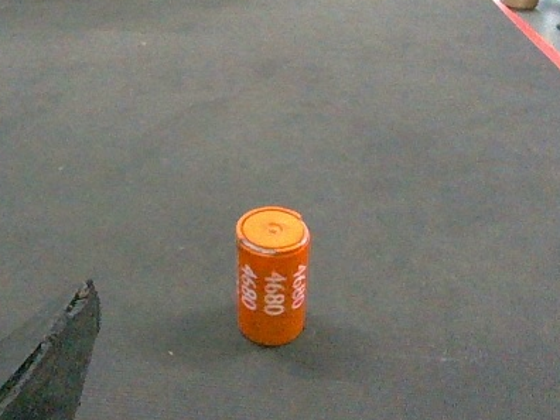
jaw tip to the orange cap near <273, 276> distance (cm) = 23.7
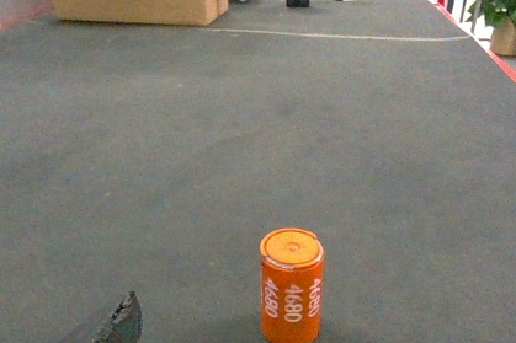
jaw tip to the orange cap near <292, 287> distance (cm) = 23.8
